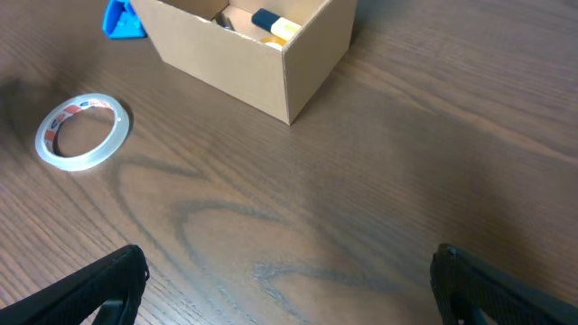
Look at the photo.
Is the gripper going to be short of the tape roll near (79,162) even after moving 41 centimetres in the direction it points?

no

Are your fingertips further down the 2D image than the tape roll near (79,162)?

yes

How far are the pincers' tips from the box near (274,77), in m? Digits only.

0.194

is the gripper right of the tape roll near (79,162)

yes

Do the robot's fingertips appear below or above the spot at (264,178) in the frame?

below

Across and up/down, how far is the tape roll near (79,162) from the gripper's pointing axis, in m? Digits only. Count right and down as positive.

(-0.214, 0.054)

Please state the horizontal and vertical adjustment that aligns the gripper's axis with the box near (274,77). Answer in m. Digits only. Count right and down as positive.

(-0.012, -0.032)

